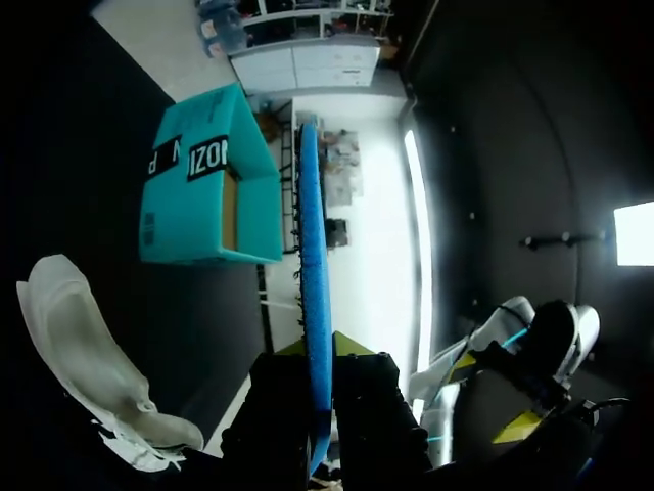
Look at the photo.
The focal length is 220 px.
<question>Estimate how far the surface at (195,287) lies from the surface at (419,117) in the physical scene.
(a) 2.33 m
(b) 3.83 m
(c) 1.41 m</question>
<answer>(b)</answer>
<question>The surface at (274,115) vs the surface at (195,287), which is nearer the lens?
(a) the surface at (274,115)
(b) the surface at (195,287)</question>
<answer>(b)</answer>
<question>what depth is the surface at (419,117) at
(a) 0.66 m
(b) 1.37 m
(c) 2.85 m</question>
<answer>(c)</answer>
